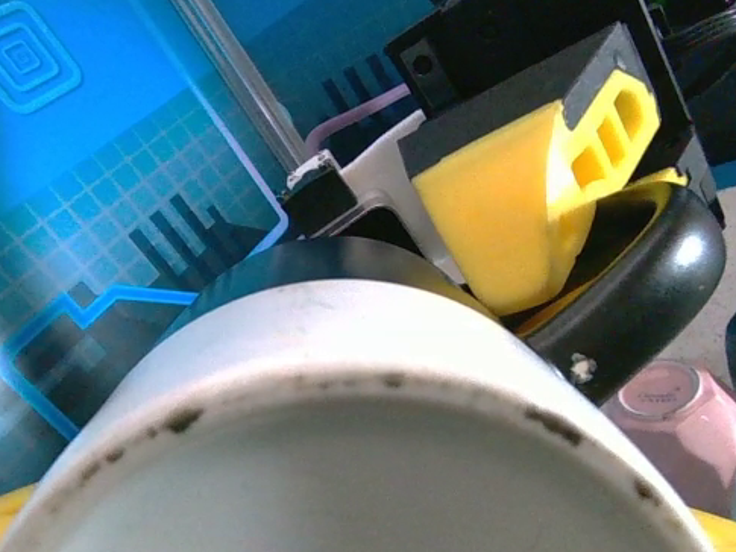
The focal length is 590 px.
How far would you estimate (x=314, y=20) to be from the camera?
2.745 feet

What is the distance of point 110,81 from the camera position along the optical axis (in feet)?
2.551

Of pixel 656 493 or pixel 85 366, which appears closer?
pixel 656 493

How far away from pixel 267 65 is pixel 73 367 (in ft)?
1.737

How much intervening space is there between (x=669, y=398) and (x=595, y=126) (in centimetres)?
27.4

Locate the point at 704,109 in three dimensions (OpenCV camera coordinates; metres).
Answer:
(0.386, -0.190, 0.703)

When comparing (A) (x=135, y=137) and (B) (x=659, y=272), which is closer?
(B) (x=659, y=272)

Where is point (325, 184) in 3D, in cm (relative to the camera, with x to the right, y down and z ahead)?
(-1.5, -3.1, 20.3)

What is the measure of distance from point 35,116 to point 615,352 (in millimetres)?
777

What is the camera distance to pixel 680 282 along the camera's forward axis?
3.35 inches

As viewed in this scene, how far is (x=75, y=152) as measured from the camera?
0.723 m

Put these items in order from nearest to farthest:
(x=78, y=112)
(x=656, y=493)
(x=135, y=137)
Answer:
1. (x=656, y=493)
2. (x=78, y=112)
3. (x=135, y=137)

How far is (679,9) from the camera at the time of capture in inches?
9.19

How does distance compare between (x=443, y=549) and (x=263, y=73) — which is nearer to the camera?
(x=443, y=549)

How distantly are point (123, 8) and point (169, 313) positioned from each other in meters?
0.428

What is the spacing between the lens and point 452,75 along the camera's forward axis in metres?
0.176

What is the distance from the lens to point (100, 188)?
2.425 feet

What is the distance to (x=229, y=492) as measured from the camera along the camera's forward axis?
52 millimetres

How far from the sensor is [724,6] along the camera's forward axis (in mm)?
216

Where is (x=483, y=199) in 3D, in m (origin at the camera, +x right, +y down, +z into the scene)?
(0.022, -0.015, 0.118)

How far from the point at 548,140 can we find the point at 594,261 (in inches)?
0.94

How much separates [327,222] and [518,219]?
0.319 ft

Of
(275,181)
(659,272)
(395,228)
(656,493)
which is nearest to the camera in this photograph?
(656,493)
